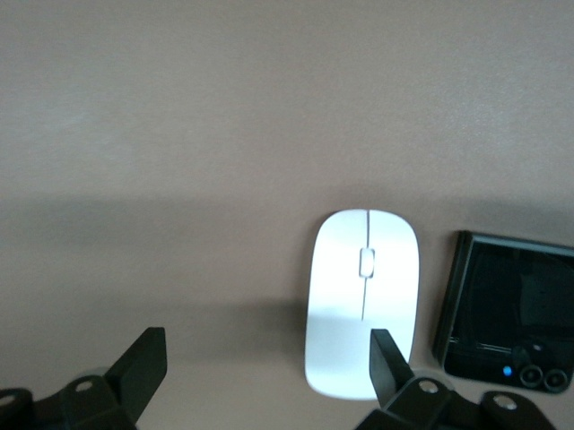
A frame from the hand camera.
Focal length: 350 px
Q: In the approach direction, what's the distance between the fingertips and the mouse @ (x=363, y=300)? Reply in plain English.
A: To be level with the mouse @ (x=363, y=300), the gripper must still advance 1.9 cm.
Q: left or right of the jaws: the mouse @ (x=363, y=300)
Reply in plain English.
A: From the hand's current position, the mouse @ (x=363, y=300) is to the right.
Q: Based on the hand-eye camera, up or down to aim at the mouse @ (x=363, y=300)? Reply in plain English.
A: In image space, the end effector points at the mouse @ (x=363, y=300) after moving up.
